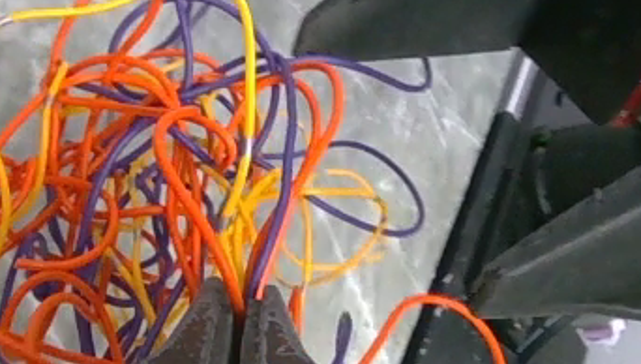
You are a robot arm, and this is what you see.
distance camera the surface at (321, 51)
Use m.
Roughly 0.203 meters.

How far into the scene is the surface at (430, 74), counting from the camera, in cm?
That's 38.9 centimeters.

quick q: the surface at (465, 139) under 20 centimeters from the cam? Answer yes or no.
no

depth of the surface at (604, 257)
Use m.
0.151 meters from the camera.

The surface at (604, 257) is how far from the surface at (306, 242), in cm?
Straight line: 17.2 centimeters.

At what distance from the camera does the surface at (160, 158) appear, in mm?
Looks like 160 millimeters.

